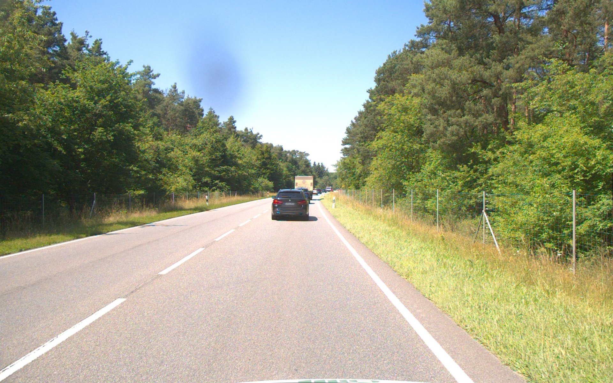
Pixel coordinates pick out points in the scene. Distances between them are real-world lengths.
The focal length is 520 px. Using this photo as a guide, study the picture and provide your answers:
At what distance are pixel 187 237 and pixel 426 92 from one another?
20.1m

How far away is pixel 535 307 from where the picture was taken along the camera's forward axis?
6437 millimetres

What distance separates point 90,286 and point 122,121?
28.6 m

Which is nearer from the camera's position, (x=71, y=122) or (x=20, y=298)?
(x=20, y=298)

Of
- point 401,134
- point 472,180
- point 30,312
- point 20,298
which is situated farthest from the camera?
point 401,134

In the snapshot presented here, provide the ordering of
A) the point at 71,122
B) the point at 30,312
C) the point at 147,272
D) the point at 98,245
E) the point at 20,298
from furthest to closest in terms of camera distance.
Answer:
the point at 71,122
the point at 98,245
the point at 147,272
the point at 20,298
the point at 30,312

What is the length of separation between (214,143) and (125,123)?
45.9 meters

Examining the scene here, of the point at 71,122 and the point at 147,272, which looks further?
the point at 71,122

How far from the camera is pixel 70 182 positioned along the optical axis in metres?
29.8

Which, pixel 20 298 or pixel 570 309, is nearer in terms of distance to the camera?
pixel 570 309

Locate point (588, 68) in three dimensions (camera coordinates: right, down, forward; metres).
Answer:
(11.07, -4.58, 20.61)

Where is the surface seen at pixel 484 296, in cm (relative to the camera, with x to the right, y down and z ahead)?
(233, 139, 693)

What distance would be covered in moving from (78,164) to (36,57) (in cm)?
1465

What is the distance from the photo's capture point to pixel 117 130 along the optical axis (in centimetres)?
3045

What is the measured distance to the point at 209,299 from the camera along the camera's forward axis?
279 inches

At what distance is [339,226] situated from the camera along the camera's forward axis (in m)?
21.4

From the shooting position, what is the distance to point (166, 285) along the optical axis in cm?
814

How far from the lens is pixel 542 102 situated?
21928mm

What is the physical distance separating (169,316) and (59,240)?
9938 mm

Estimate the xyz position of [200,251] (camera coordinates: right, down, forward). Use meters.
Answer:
(-2.68, 1.45, 12.47)

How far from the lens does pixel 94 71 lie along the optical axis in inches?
1207

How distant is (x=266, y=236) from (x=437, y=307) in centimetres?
1010

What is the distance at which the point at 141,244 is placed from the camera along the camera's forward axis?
13.9 meters
